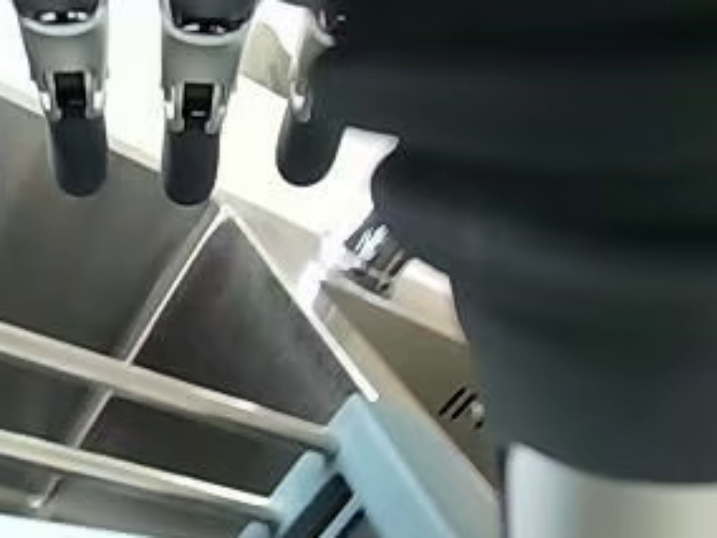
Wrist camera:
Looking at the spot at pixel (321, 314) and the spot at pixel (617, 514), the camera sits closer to the spot at pixel (617, 514).
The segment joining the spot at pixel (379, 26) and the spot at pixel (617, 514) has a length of 5.0 centimetres.
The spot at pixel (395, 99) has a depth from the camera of 6.6 centimetres.
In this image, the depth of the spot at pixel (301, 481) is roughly 22.9 centimetres.
